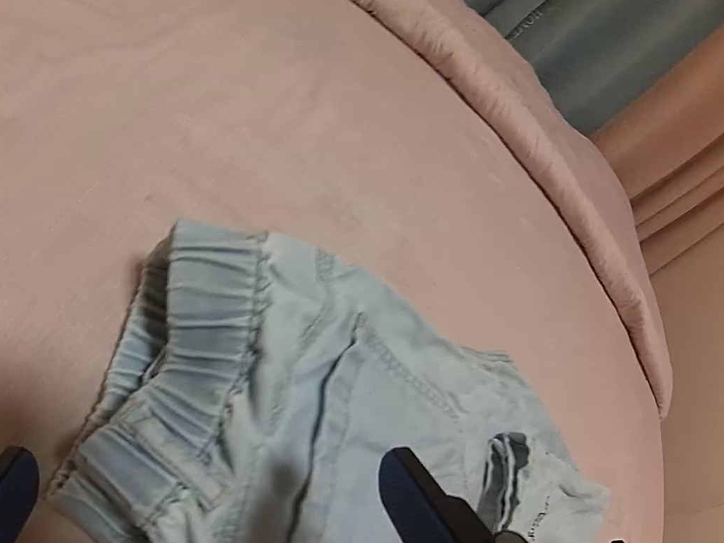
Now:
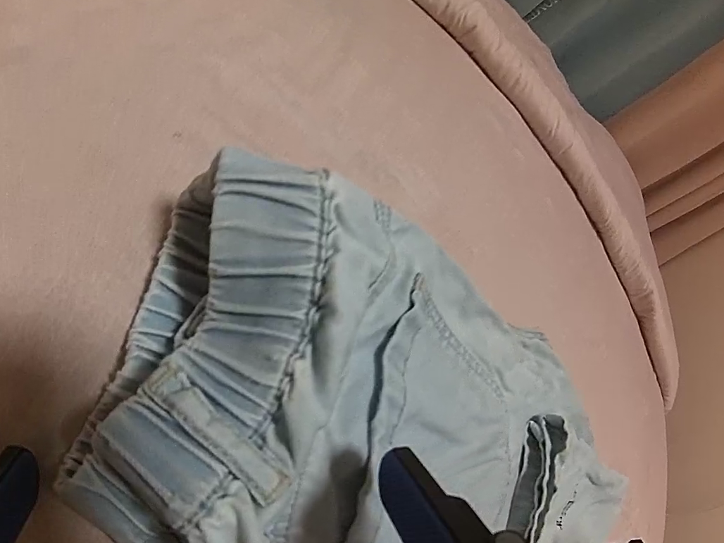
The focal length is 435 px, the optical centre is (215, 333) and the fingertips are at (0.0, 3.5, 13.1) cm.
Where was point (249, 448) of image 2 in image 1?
[196, 464]
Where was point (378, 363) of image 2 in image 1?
[321, 393]
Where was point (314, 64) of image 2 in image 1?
[282, 113]
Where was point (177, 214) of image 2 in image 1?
[147, 272]
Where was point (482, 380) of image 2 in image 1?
[433, 404]
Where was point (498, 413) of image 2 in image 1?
[451, 433]
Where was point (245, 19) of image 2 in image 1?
[216, 74]
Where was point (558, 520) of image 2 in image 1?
[529, 531]
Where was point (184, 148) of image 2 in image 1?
[155, 210]
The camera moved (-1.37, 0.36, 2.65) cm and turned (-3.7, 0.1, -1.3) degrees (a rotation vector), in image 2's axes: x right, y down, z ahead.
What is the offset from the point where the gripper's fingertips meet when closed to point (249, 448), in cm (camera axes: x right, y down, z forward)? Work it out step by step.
Same point in image 1: (196, 464)
Lens distortion: small
With the camera's turn undone = (196, 464) rotated by (3.7, -0.1, 1.3) degrees = (193, 433)
Parallax in x = 193 - 249 = -56 px
Pixels from centre = 193 - 215 = -22 px
Depth = (focal length * move right - pixels from centre * move ahead) / parallax = (435 * (-1.37) - (-22) * 2.65) / (-56) = (-595.95 - (-58.3)) / (-56) = -537.65 / (-56) = 9.6 cm
Right of the camera = (x - centre x) * depth / focal length = (249 - 215) * 9.6 / 435 = 0.8 cm
Down from the camera = (y - centre y) * depth / focal length = (448 - 333) * 9.6 / 435 = 2.5 cm
From the fingertips = (right, down, depth) - fingertips = (0.8, 2.5, 9.6) - (0.0, 3.5, 13.1) = (0.8, -1.0, -3.5) cm
Between the fingers? maybe
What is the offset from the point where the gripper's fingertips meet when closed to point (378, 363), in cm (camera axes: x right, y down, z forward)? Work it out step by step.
Same point in image 1: (321, 393)
Lens distortion: small
With the camera's turn undone = (321, 393) rotated by (3.7, -0.1, 1.3) degrees = (318, 367)
Parallax in x = 318 - 378 = -60 px
Pixels from centre = 318 - 215 = 103 px
Depth = (focal length * move right - pixels from centre * move ahead) / parallax = (435 * (-1.37) - 103 * 2.65) / (-60) = (-595.95 - 272.95) / (-60) = -868.9 / (-60) = 14.5 cm
Right of the camera: about 5.7 cm
Down from the camera: about 1.1 cm
From the fingertips = (right, down, depth) - fingertips = (5.7, 1.1, 14.5) - (0.0, 3.5, 13.1) = (5.7, -2.4, 1.4) cm
Between the fingers? no
